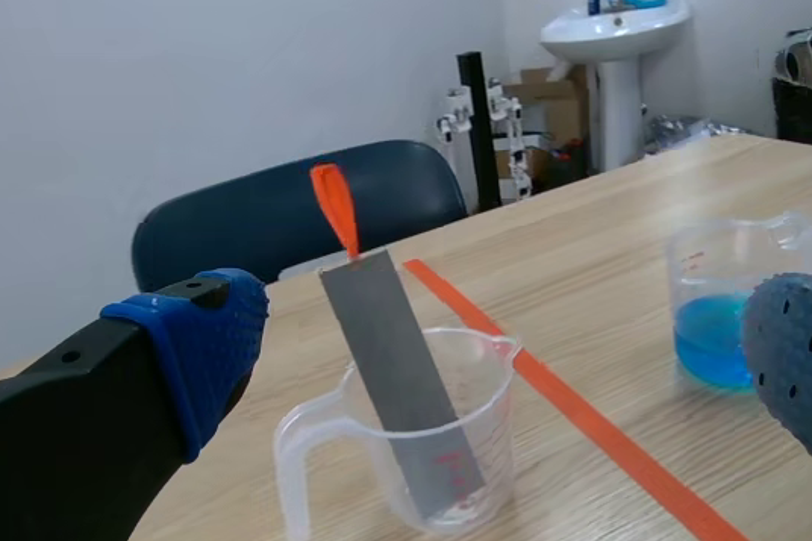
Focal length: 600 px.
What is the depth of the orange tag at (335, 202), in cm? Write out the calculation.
Actual size: about 5.6 cm
Edges: (323, 165), (354, 258)
Apparent size = sqrt((354 - 323)^2 + (258 - 165)^2) = 98 px
Depth = focal length * actual size / apparent size = 600 * 5.6 / 98 = 34.3 cm
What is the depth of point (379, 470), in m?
0.30
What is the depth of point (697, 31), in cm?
234.6
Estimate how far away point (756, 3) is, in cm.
220.7
